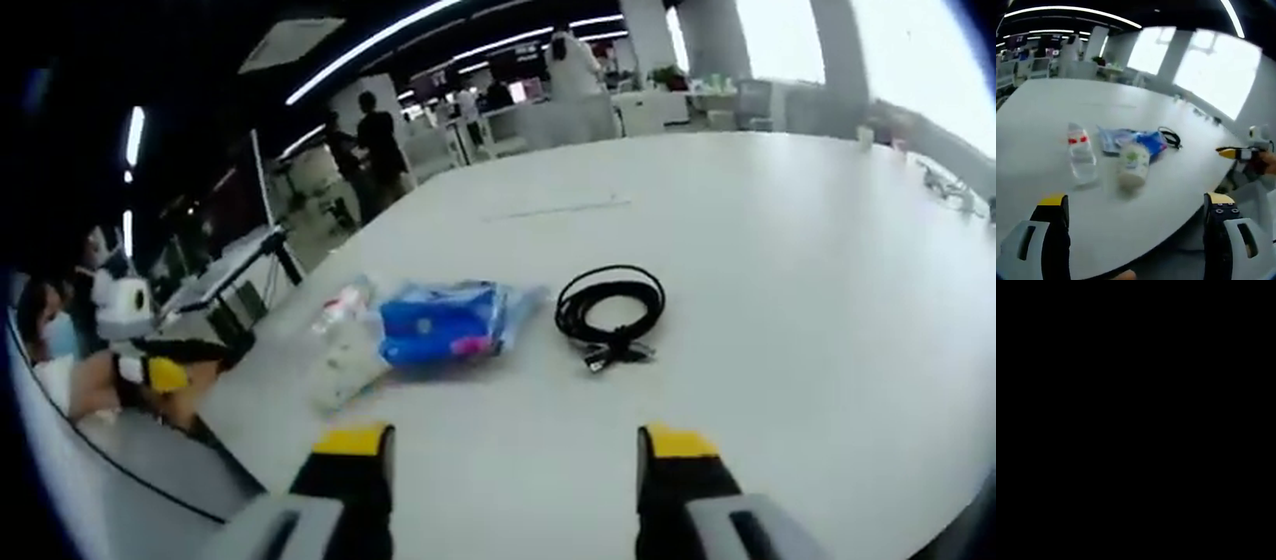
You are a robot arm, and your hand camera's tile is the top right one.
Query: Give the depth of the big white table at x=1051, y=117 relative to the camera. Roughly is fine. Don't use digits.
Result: Thirty-six centimetres
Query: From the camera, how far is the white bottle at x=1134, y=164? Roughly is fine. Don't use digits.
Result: Twenty-four centimetres
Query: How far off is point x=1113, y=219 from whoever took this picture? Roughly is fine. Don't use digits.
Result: Eighteen centimetres
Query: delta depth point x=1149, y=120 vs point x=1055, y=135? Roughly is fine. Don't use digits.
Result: Thirty-one centimetres
